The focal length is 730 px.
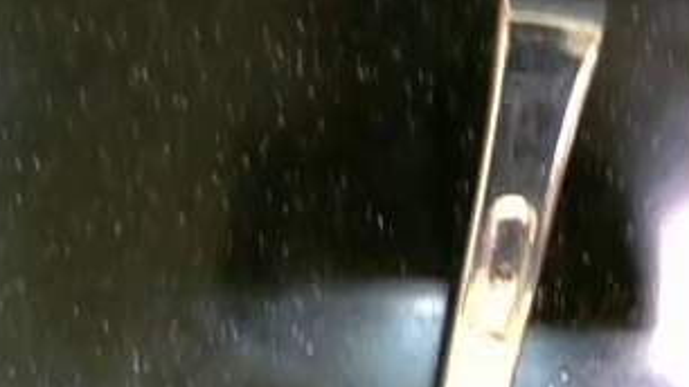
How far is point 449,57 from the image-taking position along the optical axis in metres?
0.12

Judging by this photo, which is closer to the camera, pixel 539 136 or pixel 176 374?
pixel 539 136

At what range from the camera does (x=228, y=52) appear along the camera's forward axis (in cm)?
11.9

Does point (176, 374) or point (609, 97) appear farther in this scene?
point (176, 374)

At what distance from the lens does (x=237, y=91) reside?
0.12 meters

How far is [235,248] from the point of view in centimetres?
12.8

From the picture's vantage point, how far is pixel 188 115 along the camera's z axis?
12.3 cm

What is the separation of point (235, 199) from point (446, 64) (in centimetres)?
4.2

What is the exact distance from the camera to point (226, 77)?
120 mm

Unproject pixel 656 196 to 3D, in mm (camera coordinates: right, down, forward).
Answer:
(51, 0, 115)

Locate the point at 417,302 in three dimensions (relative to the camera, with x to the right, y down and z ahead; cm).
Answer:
(1.3, 1.9, 12.6)

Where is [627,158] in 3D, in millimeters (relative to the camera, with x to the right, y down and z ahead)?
(45, -6, 114)

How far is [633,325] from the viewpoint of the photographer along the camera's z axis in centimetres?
12.0

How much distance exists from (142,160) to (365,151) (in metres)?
0.04

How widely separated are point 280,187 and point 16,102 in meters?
0.04

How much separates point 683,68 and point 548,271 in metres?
0.04

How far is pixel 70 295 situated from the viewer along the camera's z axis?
0.13 m

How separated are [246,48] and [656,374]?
89 millimetres

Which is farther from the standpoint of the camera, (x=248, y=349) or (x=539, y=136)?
(x=248, y=349)

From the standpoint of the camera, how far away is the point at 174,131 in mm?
124

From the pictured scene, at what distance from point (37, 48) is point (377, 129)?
0.06 m
